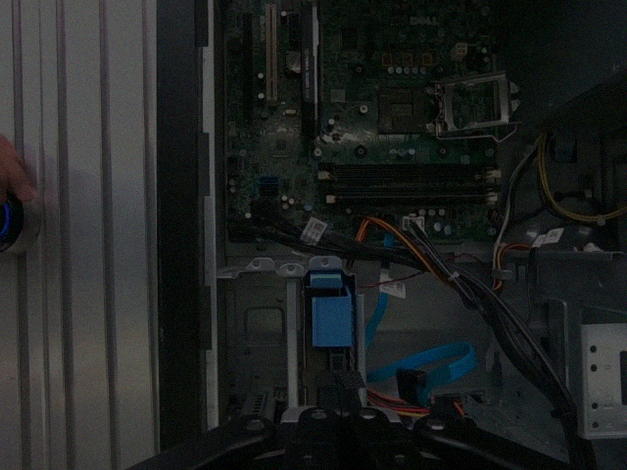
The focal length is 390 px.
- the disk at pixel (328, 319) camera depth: 20.5 centimetres
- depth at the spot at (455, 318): 36.6 centimetres
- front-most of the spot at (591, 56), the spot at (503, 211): the spot at (591, 56)
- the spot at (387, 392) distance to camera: 35.6 centimetres
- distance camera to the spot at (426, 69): 35.0 centimetres
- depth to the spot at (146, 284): 35.7 centimetres
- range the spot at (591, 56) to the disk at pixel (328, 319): 23.8 centimetres
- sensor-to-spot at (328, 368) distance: 20.9 centimetres
